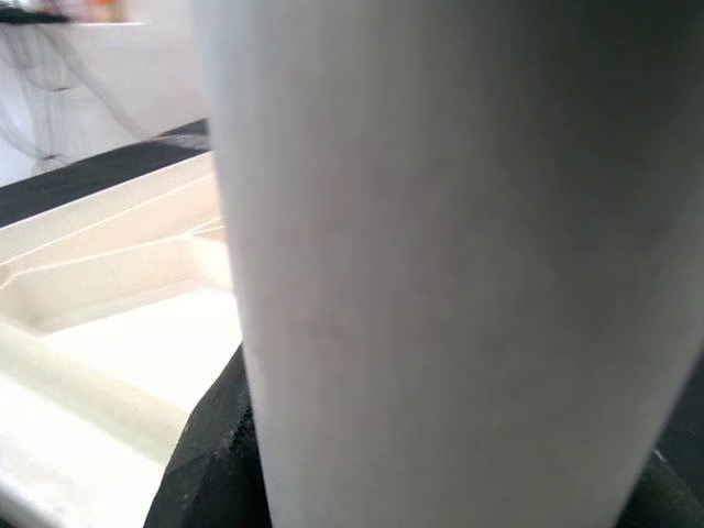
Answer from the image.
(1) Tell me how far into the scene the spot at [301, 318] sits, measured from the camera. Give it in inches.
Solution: 2.1 inches
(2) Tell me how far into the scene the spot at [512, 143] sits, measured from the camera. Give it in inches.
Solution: 1.7 inches
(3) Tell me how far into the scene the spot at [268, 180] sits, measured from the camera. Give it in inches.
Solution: 2.0 inches
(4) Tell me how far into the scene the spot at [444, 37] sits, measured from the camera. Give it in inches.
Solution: 1.6 inches
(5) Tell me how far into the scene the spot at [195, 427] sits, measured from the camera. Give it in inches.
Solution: 2.6 inches
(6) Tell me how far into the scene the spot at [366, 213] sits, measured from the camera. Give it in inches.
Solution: 1.9 inches
